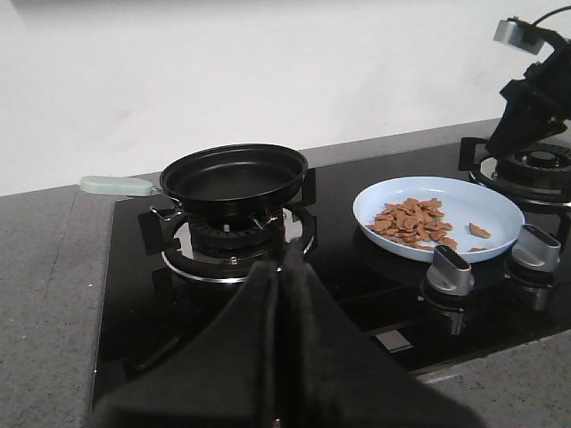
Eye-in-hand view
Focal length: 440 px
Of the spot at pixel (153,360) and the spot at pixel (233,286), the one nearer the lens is the spot at pixel (153,360).
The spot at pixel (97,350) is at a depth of 372 mm.
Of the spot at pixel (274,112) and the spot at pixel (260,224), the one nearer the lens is the spot at pixel (260,224).
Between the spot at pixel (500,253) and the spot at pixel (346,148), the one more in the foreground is the spot at pixel (500,253).
